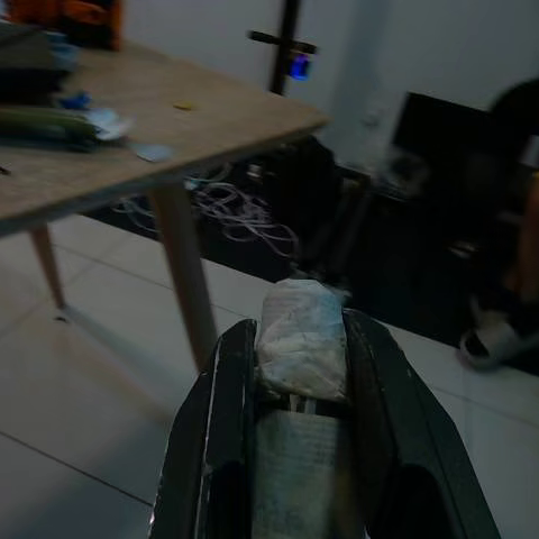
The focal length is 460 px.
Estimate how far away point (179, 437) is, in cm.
7.4
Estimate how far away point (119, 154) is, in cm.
38.8
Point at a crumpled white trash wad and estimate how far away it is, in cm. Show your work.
Pixel: (299, 337)
Opposite edges: (256, 340), (346, 340)
Size in the image = 346 - 256 = 90 px
True size ≈ 1.9 cm
Depth = focal length · true size / size in the image = 460 · 1.9 / 90 = 9.7 cm
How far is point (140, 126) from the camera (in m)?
0.445
